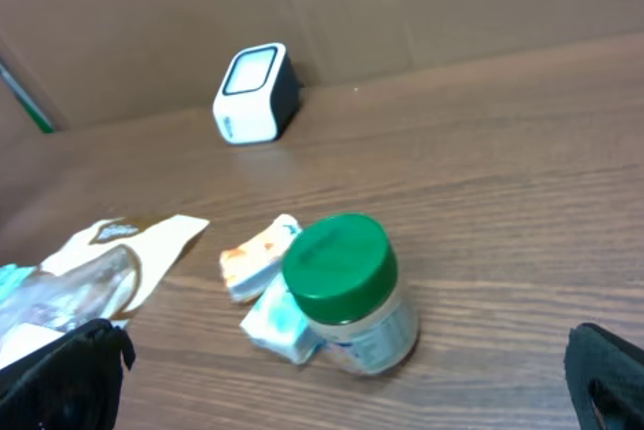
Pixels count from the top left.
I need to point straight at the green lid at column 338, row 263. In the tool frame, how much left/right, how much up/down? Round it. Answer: The alignment correction needed for the green lid at column 338, row 263 in the gripper frame is 0.01 m left and 0.08 m down.
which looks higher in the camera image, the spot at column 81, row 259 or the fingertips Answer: The spot at column 81, row 259 is higher in the camera image.
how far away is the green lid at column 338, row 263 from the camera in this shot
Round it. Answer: Looks like 0.25 m.
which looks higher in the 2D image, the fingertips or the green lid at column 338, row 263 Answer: The green lid at column 338, row 263 is higher in the 2D image.
